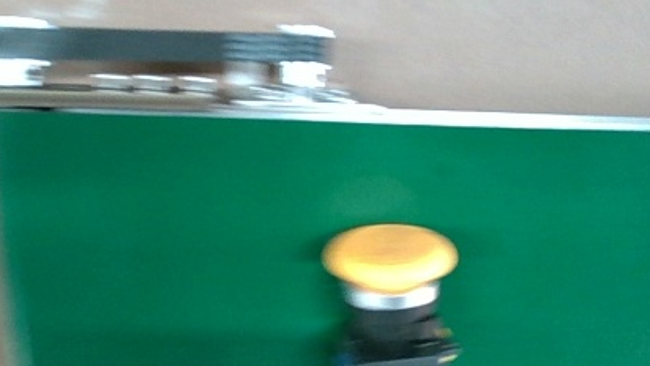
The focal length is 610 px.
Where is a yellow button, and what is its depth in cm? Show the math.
Location: (393, 254)
Edge pixels: (322, 259), (458, 259)
Size in pixels = 458 - 322 = 136 px
Real size ~ 4.8 cm
Distance from the camera = focal length * real size / size in pixels = 610 * 4.8 / 136 = 21.5 cm
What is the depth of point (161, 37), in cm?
20.5
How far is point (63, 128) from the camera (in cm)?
20.0
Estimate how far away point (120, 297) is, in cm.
22.1
